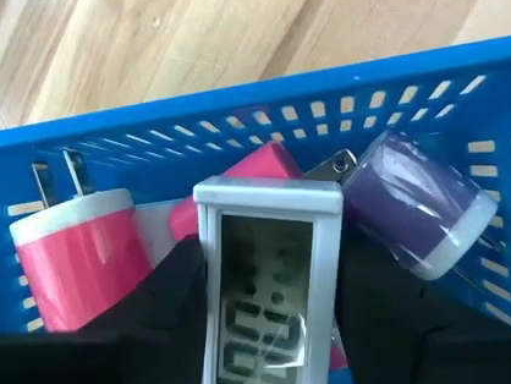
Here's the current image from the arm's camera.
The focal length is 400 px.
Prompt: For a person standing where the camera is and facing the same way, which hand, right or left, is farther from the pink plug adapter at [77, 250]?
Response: right

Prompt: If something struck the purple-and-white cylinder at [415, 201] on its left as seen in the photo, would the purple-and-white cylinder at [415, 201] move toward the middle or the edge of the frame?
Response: the edge

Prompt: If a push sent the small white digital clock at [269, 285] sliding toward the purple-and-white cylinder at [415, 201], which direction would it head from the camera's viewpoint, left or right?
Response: right

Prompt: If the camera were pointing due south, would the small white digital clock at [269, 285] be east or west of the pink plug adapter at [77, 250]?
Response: west

